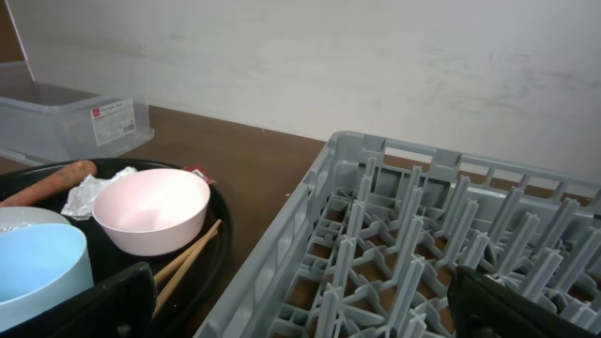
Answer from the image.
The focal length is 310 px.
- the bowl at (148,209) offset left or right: Left 7.4 inches.
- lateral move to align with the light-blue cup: Left 7.9 inches.
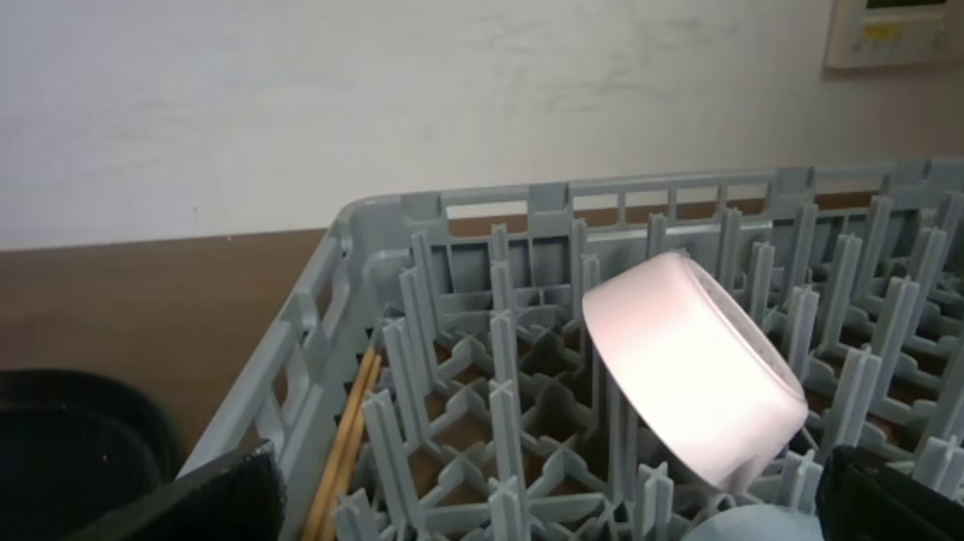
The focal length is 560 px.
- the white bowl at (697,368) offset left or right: Right 2.4 inches.
